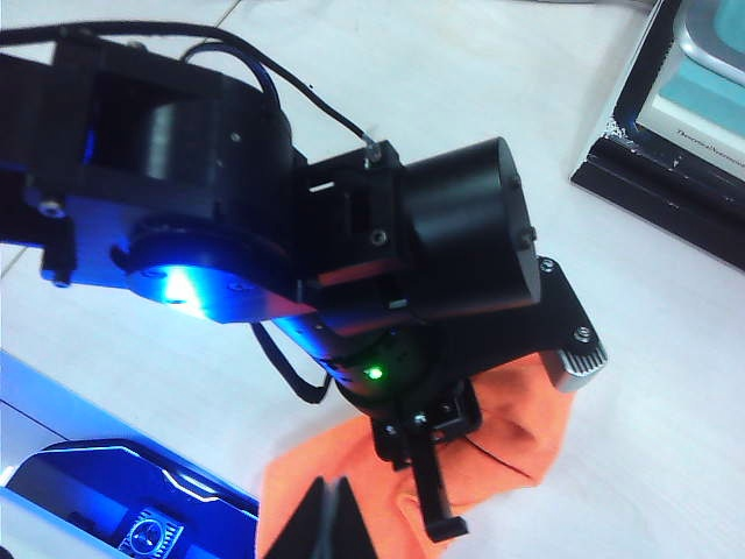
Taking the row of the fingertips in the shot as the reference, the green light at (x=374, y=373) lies above it.
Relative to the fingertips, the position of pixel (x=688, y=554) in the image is lower.
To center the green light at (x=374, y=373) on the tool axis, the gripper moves 0.4 centimetres right and 7.6 centimetres down.
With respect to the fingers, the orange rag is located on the right.
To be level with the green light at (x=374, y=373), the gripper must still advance 11.5 centimetres.
